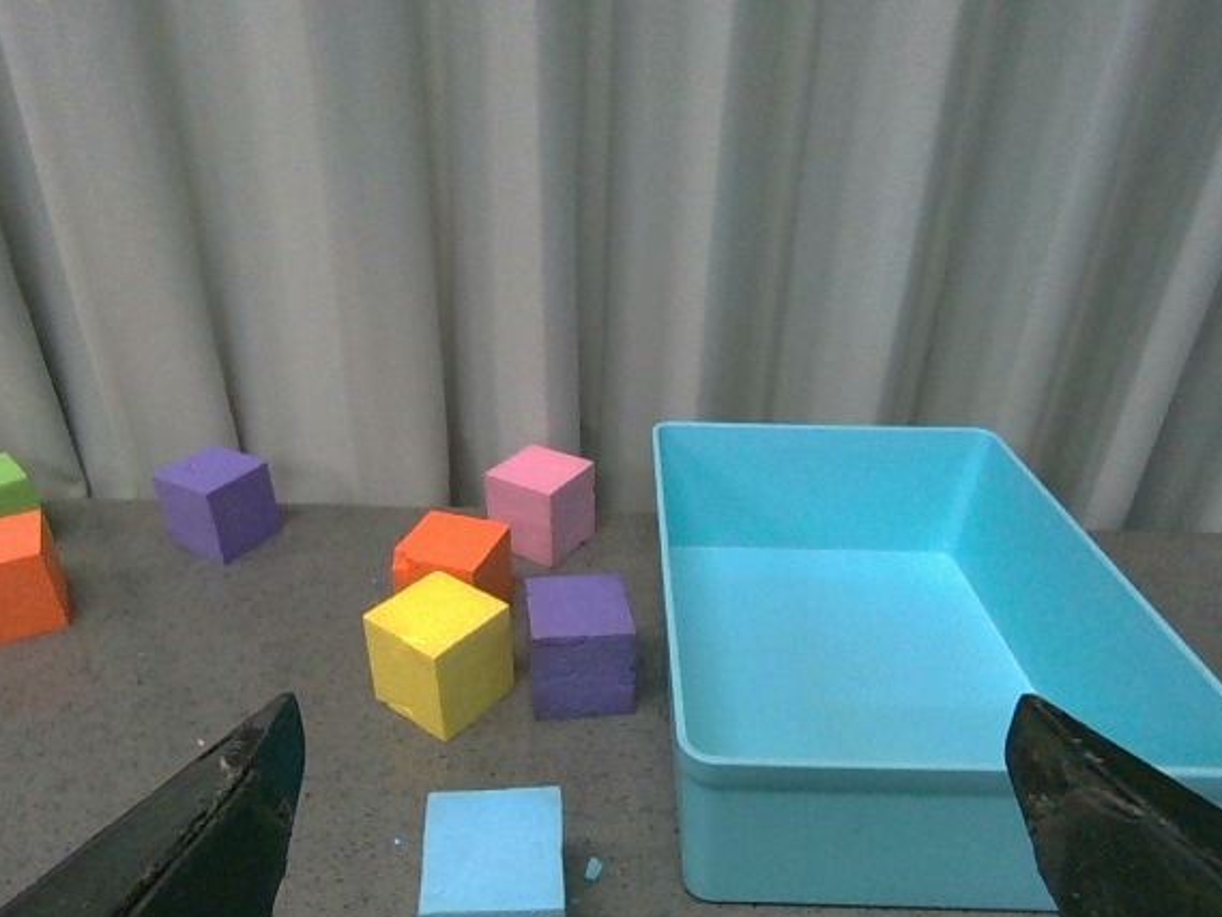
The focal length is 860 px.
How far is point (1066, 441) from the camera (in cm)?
70.2
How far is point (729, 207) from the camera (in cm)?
60.3
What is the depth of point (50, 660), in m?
0.542
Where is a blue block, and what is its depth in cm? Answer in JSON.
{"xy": [492, 896], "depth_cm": 33.2}
